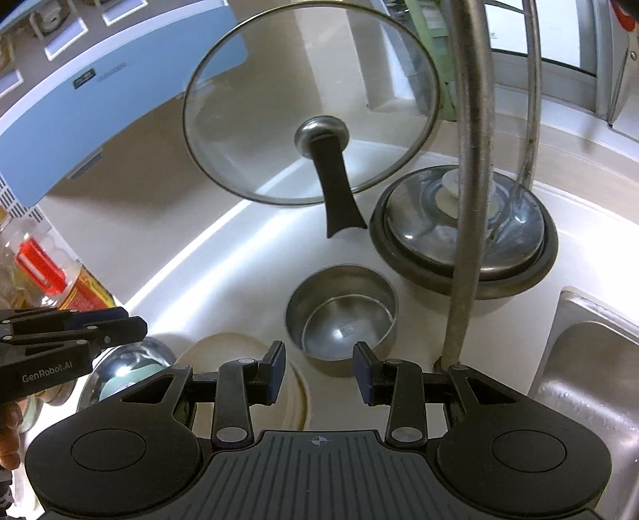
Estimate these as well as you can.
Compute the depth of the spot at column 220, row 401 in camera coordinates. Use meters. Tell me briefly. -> Close to 0.071m.
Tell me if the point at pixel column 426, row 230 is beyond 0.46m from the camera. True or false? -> False
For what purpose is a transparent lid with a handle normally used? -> Covering a pan during cooking.
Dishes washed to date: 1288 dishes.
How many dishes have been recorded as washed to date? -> A total of 1288 dishes have been washed to date.
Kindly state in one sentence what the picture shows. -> The picture shows a black gripper above a metal sink area containing lids and metal kitchenware.
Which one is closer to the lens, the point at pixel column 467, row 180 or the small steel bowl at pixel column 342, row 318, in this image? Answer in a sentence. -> The point at pixel column 467, row 180 is nearer.
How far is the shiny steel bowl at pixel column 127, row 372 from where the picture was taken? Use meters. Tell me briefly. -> About 0.338m.
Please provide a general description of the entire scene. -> A black two-fingered gripper is held over a shiny metal sink area. Beyond its fingers are a small steel bowl, a clear glass lid with a dark handle, and another round lid with a dark rim. A metal pipe rises on the right, and part of a second gripper is visible at the left edge.
